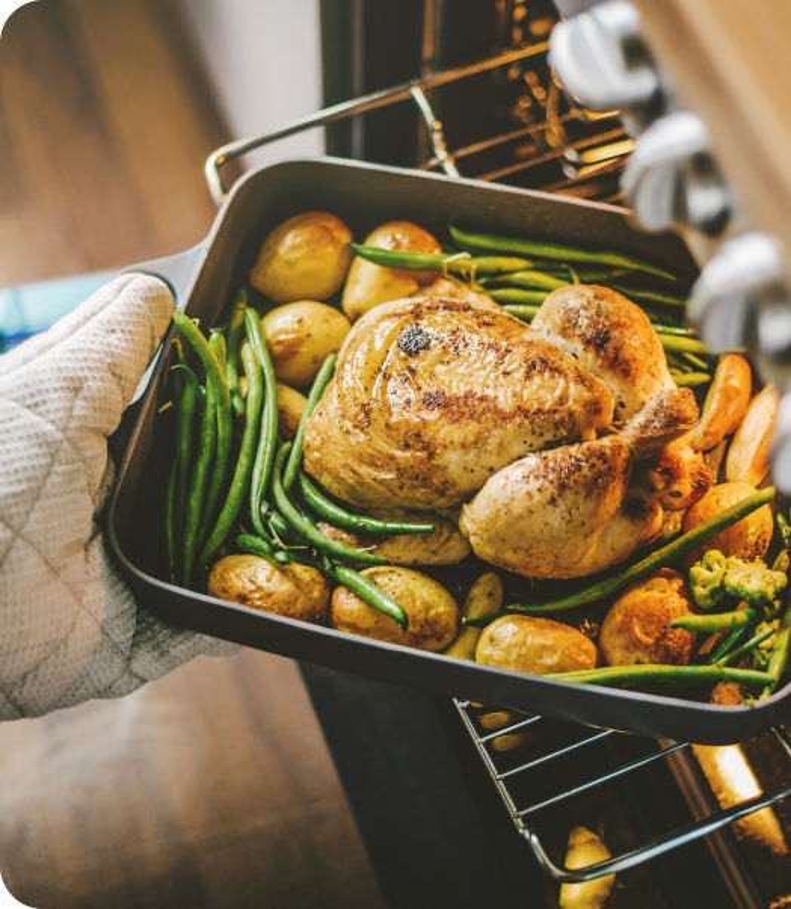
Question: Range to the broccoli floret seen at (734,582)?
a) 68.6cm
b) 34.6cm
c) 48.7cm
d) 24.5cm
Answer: c)

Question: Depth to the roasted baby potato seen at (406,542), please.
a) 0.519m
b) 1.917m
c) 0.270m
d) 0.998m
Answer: a)

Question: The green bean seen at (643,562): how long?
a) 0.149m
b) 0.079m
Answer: a)

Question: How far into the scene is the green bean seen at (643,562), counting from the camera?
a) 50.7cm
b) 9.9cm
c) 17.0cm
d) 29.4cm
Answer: a)

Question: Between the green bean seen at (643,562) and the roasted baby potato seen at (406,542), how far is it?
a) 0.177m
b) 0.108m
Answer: b)

